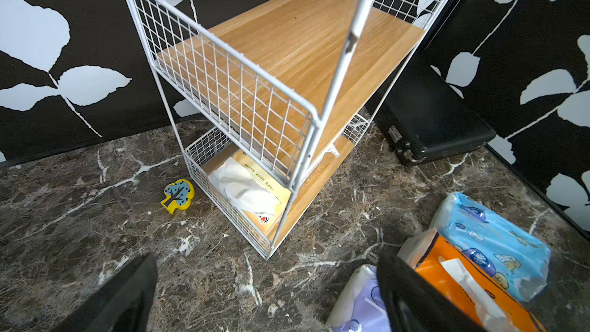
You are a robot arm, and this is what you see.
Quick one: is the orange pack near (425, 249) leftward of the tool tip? No.
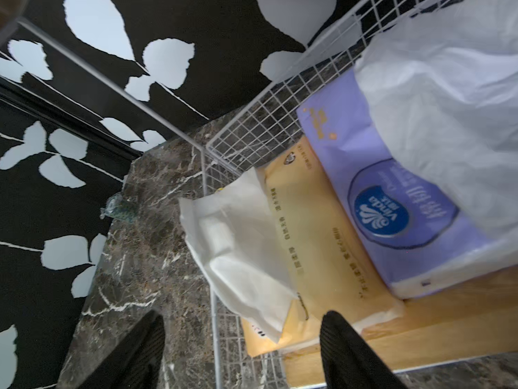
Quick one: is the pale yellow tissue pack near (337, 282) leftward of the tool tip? No.
